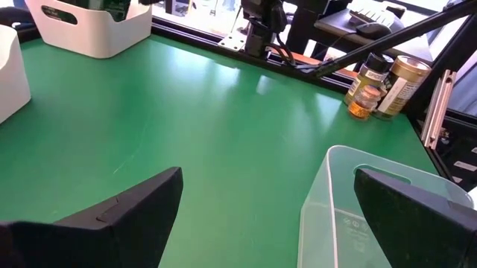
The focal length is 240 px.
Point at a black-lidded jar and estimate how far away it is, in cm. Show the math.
Location: (375, 68)
Opposite edges: (358, 74), (378, 87)
Apparent span = √((378 - 358)² + (87 - 74)²) = 24 px
Physical span ≈ 4.4 cm
Depth = focal length · physical span / apparent span = 240 · 4.4 / 24 = 44.0 cm
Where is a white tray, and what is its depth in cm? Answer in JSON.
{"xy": [100, 36], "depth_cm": 39.1}
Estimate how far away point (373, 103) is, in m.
0.431
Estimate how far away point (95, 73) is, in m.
0.383
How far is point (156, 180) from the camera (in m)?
0.089
